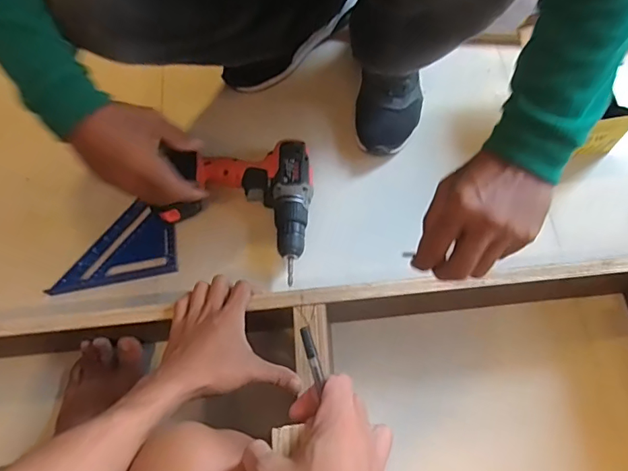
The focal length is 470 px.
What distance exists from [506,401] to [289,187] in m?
0.42

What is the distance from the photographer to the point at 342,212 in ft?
2.43

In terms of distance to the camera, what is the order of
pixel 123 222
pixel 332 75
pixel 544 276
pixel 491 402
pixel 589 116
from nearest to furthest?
pixel 589 116 < pixel 544 276 < pixel 491 402 < pixel 123 222 < pixel 332 75

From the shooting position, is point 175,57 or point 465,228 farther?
point 175,57

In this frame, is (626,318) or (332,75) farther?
(332,75)

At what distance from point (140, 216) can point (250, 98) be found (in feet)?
0.86

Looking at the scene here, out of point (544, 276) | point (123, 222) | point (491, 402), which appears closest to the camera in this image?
point (544, 276)

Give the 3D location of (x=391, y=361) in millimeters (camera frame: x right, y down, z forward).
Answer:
(107, 173, 645)

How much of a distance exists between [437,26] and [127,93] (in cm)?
51.4

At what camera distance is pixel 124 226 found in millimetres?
742

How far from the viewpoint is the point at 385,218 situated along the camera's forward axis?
2.403ft

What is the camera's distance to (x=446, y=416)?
24.57 inches

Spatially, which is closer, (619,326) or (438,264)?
(438,264)

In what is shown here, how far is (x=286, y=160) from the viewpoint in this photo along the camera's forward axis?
2.333 ft

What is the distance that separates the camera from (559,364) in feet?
2.02

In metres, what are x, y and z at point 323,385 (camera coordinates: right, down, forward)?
(0.007, 0.114, 0.361)

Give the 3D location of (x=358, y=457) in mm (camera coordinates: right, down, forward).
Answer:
(29, 145, 309)

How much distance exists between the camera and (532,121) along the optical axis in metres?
0.38

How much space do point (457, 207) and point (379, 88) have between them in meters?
0.40

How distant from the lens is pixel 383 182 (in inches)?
29.32

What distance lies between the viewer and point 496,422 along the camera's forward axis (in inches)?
24.11

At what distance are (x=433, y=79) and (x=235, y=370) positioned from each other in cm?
53.8

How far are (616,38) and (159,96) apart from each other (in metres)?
0.69
